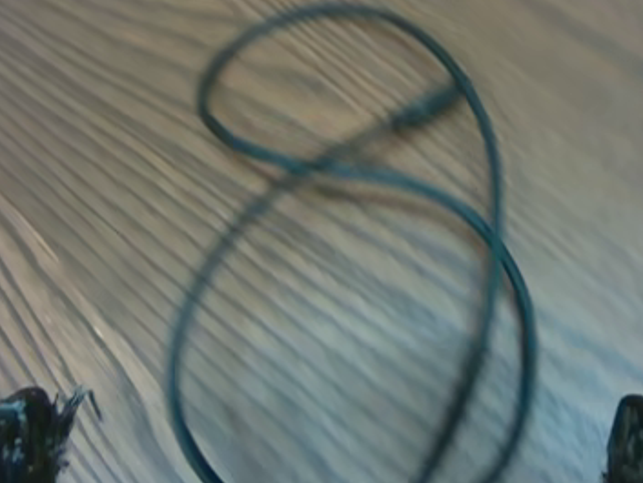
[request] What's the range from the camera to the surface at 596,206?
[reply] 203mm
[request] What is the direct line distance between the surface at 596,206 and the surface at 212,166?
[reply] 142mm
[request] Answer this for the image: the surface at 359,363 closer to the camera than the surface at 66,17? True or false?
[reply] True
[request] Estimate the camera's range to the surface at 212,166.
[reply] 227mm
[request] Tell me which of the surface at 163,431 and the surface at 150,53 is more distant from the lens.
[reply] The surface at 150,53
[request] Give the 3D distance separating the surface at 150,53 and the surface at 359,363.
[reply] 157mm
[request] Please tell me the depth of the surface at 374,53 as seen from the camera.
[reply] 237mm
